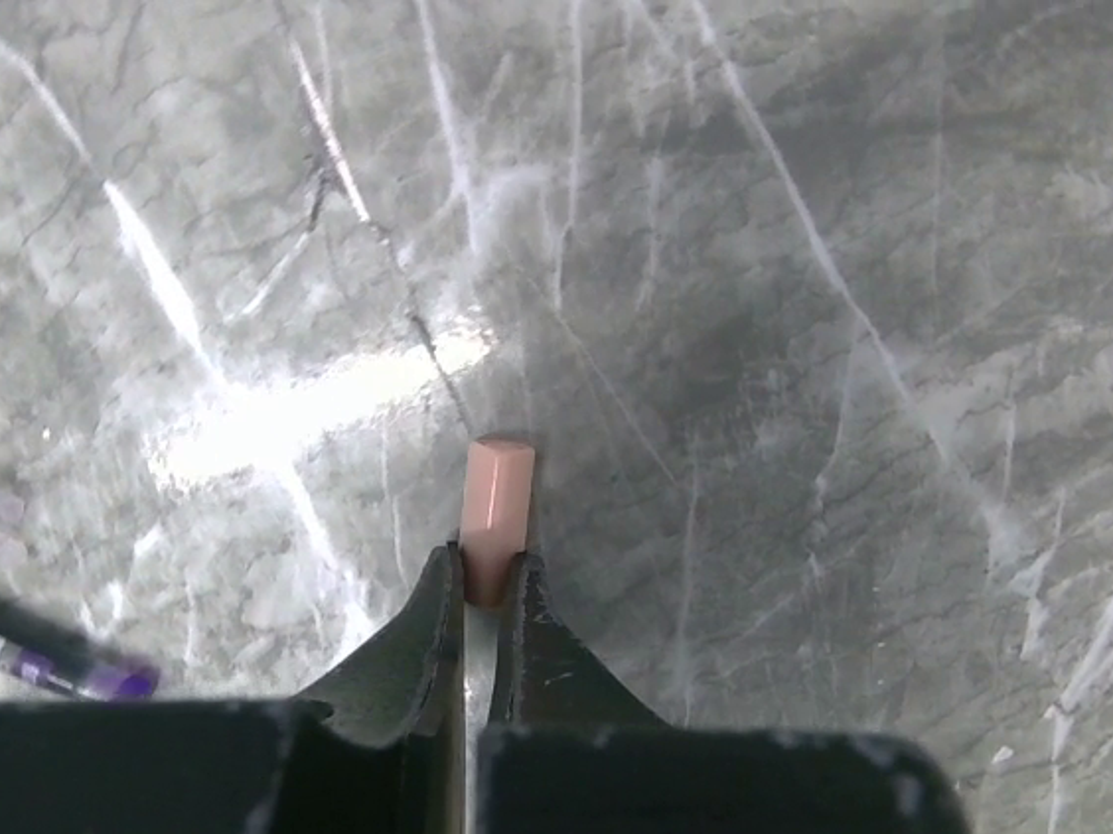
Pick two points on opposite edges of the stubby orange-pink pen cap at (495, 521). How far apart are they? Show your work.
Physical size ≈ 1.2 cm
Endpoints: (462, 518), (526, 525)
Apparent size = √((526 − 462)² + (525 − 518)²) = 64 px
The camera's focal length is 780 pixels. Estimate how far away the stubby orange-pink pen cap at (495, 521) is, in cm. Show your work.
Depth = focal length × physical size ÷ apparent size = 780 × 1.2 ÷ 64 = 14.6 cm
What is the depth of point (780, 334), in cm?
14.3
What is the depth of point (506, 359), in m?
0.146
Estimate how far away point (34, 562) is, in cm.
15.8
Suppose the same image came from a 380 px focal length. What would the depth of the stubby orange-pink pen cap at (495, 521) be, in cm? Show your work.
Depth = focal length × physical size ÷ apparent size = 380 × 1.2 ÷ 64 = 7.1 cm
